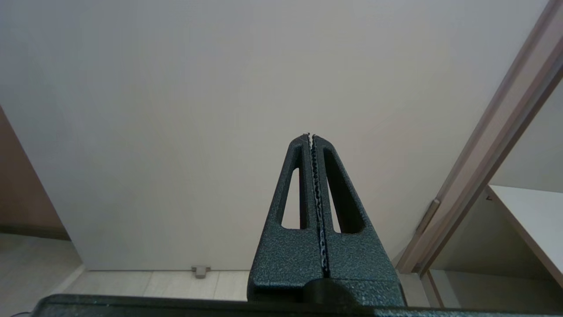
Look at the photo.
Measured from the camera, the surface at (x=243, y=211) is 27 in away.
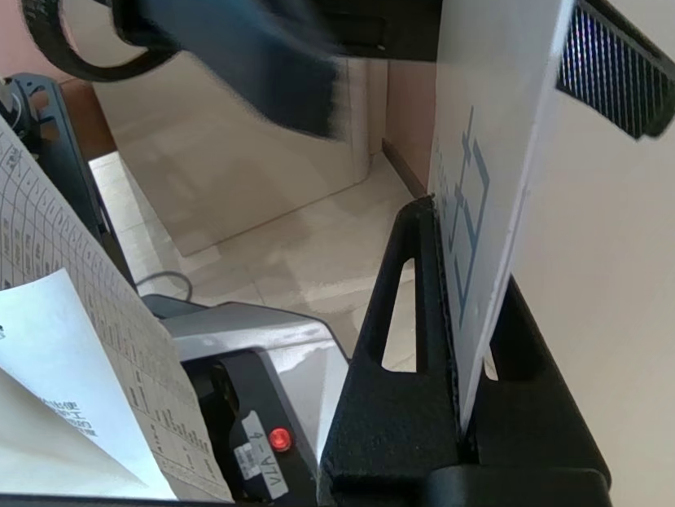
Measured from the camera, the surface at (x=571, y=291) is 21 in away.
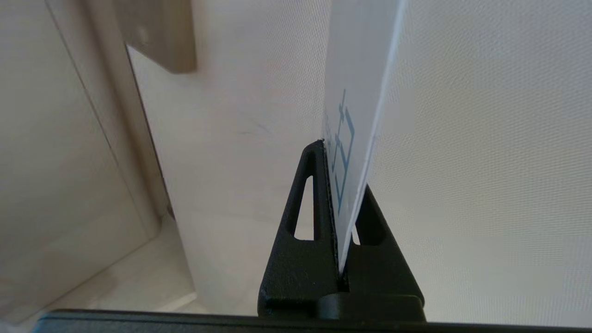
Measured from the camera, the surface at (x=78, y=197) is 27 in away.
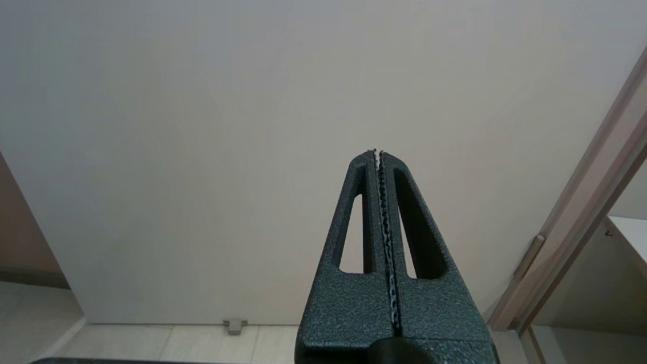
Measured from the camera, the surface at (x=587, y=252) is 25 in away.
